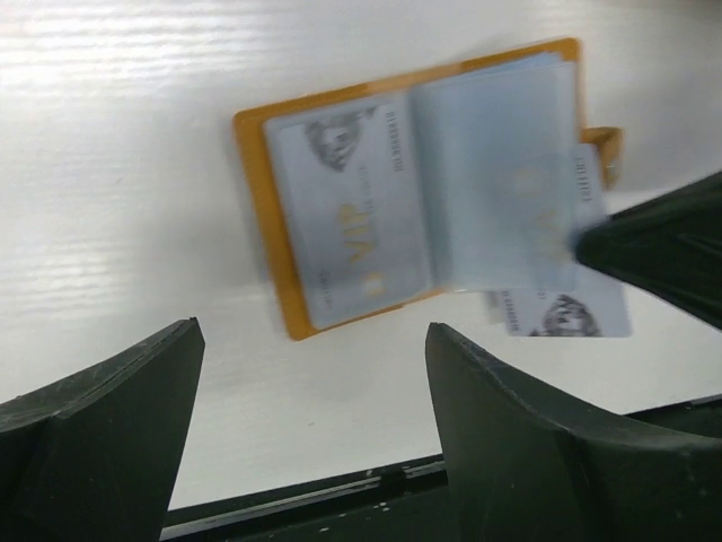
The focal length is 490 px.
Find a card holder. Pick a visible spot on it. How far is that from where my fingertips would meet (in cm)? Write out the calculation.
Where the fingertips would meet: pixel (314, 331), depth ≈ 14.9 cm
Card holder: pixel (408, 168), depth ≈ 21.6 cm
Forward = object depth − fingertip depth = 21.6 − 14.9 = 6.7 cm
Right of the fingertips ≈ 3.9 cm
Down from the fingertips ≈ -6.4 cm
Total distance = √(forward² + right² + down²) = √(6.7² + 3.9² + (-6.4)²) = 10.1 cm
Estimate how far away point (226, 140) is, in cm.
20.4
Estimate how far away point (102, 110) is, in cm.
19.0
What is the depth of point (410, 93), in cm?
21.1
